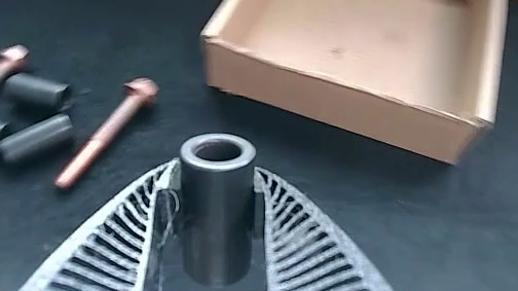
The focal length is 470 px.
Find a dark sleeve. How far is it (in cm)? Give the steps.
Position in the image: (218, 221)
Edges: (214, 286), (218, 134)
Size in the image = sqrt((218 - 214)^2 + (286 - 134)^2) = 152 px
Actual size ≈ 4.2 cm
Depth = focal length * actual size / size in the image = 470 * 4.2 / 152 = 13.0 cm
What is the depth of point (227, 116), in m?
0.294
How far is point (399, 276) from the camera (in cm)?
22.4
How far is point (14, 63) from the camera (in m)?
0.315
